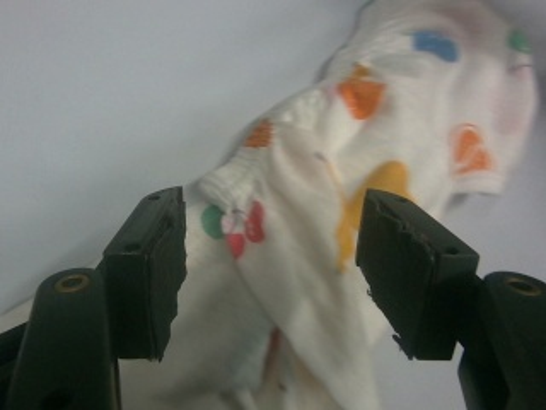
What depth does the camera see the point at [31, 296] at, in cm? 13 cm
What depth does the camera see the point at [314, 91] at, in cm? 16 cm
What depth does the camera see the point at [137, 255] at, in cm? 7 cm
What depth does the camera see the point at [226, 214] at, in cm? 13 cm
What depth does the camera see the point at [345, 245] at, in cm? 12 cm
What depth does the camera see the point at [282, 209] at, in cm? 13 cm
